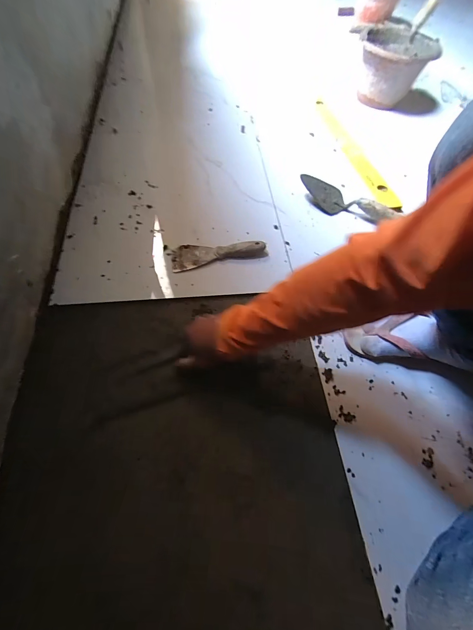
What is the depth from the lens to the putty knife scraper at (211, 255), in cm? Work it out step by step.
Edge pixels: (170, 262), (266, 244)
Physical size across the view ~ 20.7 cm
Size in pixels = sqrt((266 - 170)**2 + (262 - 244)**2) = 98 px
Focal length ~ 290 px
Distance = focal length * physical size / size in pixels = 290 * 20.7 / 98 = 61.3 cm
